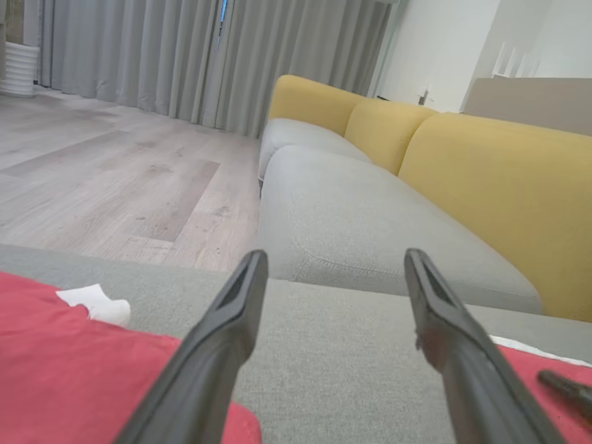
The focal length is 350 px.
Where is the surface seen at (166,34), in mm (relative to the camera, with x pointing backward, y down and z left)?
(-3177, -1637, 1116)

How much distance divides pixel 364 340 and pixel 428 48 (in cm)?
247.1

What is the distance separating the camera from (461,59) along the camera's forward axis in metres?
1.833

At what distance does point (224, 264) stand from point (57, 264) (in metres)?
0.773

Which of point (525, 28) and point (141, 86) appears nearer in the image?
point (525, 28)

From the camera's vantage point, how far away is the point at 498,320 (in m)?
0.426

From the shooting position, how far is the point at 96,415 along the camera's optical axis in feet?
0.520

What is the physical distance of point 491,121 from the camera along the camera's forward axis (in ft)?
3.713

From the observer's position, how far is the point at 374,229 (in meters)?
0.685

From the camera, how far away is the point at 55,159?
1655 mm

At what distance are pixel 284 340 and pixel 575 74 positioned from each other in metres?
1.785

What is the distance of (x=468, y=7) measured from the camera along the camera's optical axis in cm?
184.3

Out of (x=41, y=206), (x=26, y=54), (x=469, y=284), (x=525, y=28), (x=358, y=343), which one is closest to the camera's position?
(x=358, y=343)

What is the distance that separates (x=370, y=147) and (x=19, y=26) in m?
2.543

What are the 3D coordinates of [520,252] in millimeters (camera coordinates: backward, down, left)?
(-796, 74, -552)

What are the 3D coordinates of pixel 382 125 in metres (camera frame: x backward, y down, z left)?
(-1.934, -0.545, -0.490)

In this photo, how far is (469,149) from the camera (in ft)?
3.670

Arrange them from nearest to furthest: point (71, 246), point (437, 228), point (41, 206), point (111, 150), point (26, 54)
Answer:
1. point (437, 228)
2. point (71, 246)
3. point (41, 206)
4. point (111, 150)
5. point (26, 54)

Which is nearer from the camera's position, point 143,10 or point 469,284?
point 469,284

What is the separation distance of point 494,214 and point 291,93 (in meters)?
2.048

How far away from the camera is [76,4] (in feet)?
9.931

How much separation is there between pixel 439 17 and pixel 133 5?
251.6 centimetres

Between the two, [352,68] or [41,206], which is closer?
[41,206]
